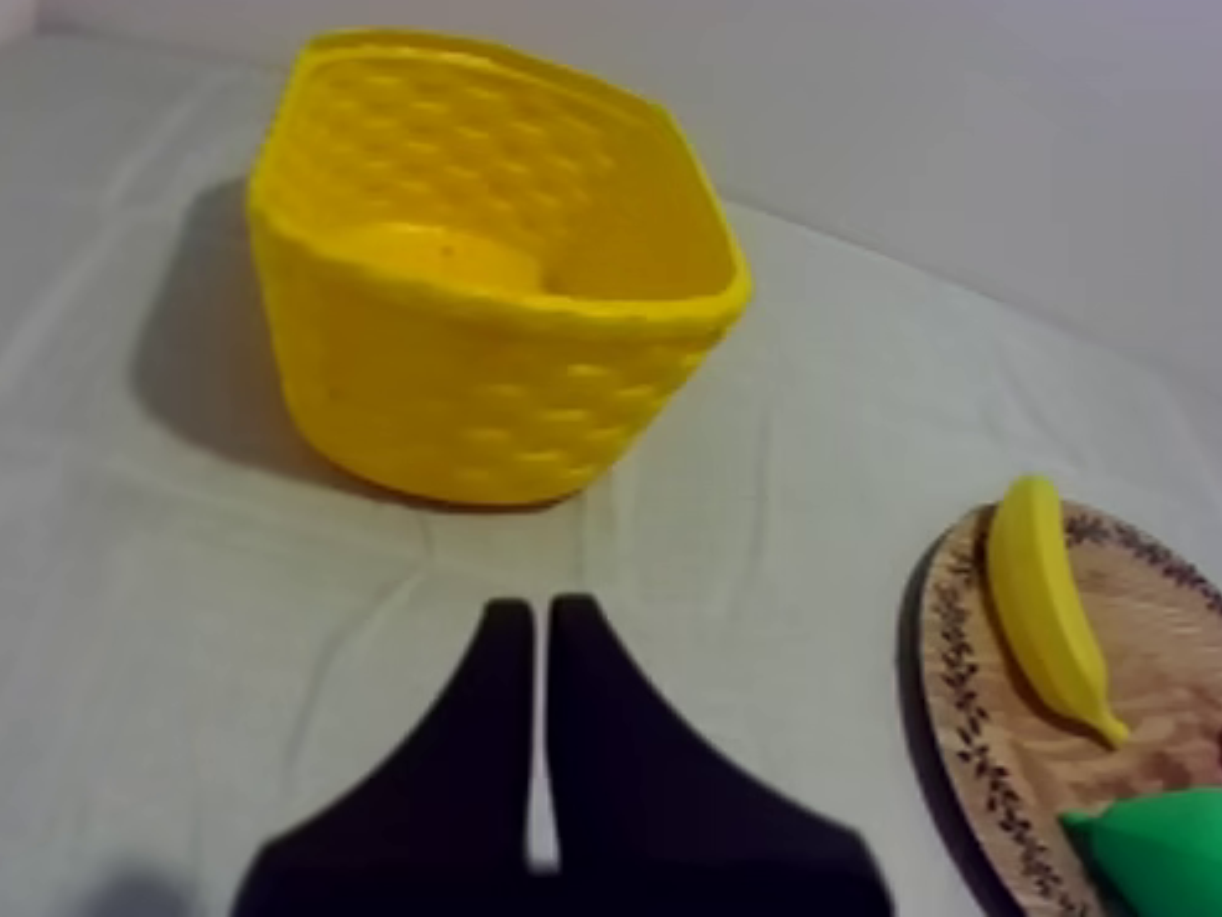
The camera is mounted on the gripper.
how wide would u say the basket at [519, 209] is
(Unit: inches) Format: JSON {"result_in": 6.9}
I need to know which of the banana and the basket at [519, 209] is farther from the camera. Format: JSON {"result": "basket"}
